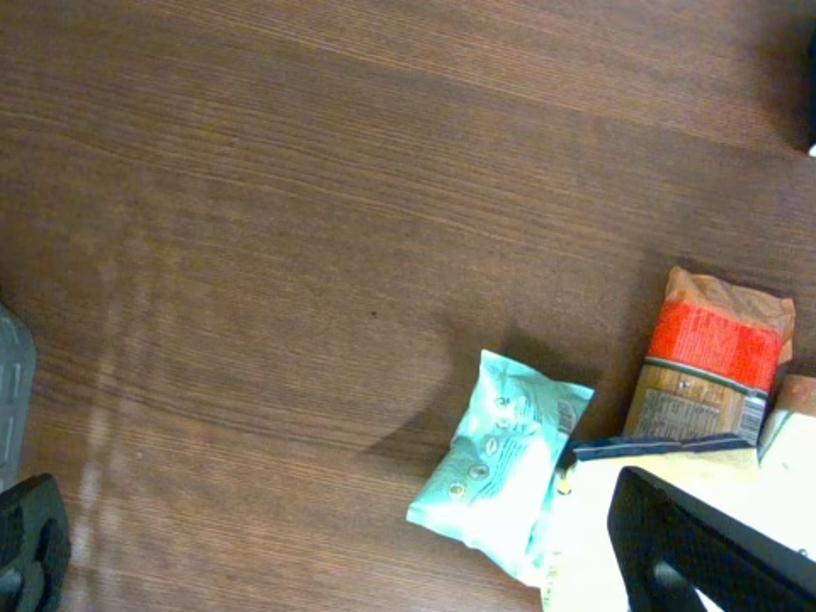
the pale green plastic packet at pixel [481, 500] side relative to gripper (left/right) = Right.
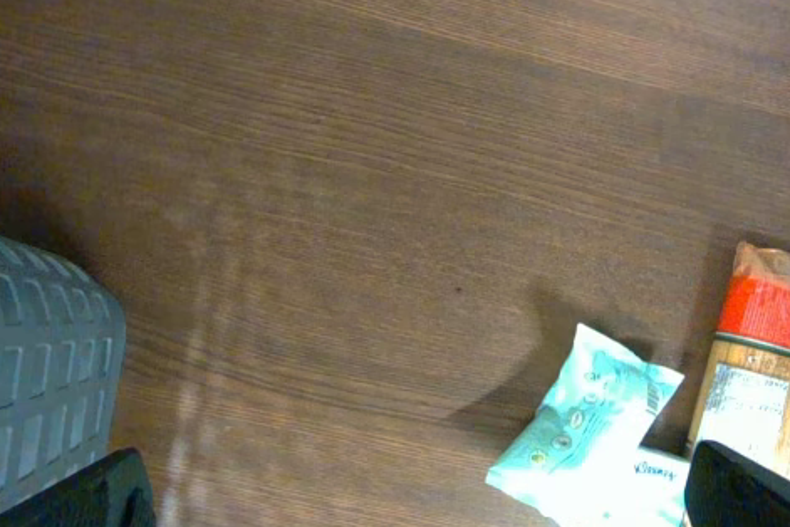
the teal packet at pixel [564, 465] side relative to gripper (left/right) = Right.
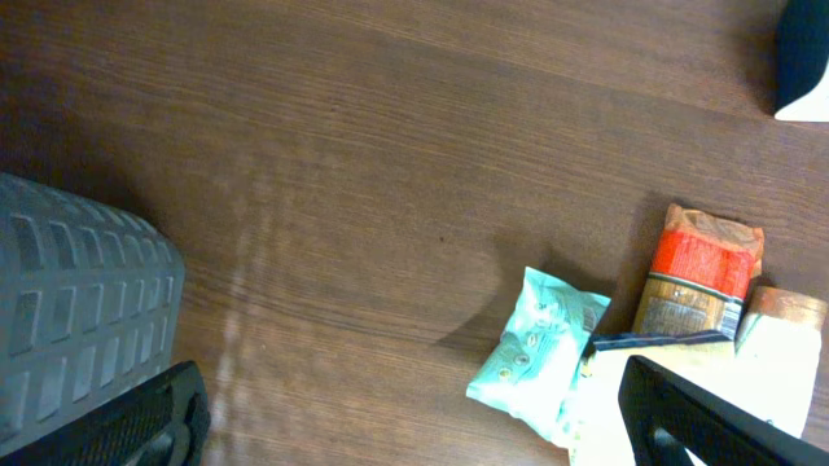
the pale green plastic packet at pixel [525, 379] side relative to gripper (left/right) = Right.
